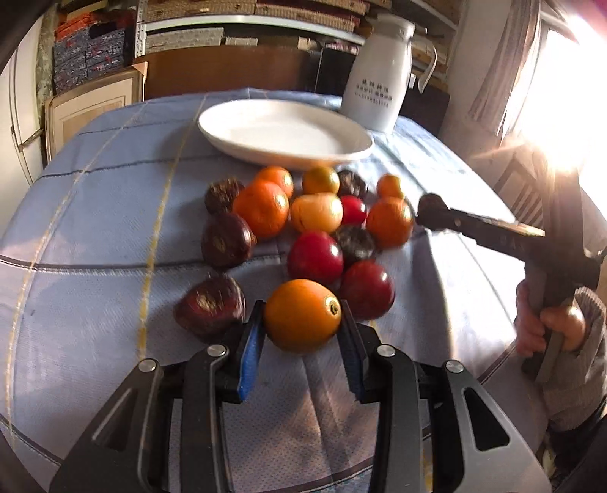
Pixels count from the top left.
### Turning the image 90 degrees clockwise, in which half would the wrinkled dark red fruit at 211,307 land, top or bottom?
top

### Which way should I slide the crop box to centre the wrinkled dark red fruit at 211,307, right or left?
left

